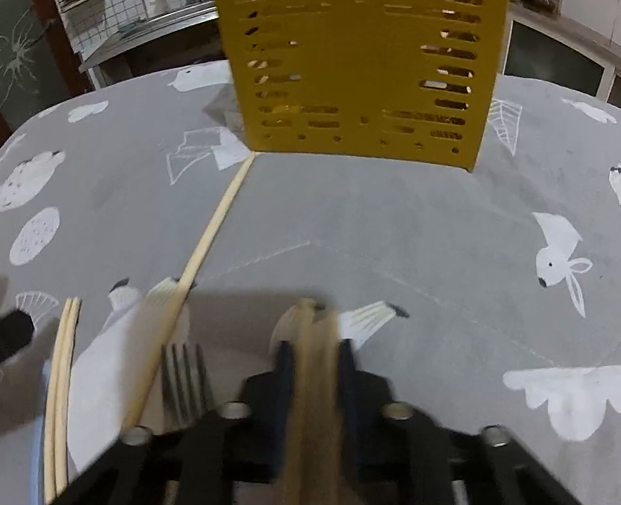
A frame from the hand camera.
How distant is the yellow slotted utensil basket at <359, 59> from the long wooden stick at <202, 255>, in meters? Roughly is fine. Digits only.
0.13
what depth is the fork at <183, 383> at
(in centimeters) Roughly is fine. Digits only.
12
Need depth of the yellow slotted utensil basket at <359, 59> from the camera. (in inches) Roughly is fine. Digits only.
6
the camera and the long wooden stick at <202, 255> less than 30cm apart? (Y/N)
Y
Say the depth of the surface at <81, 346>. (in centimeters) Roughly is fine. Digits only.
13
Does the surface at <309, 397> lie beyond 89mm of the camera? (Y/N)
Y
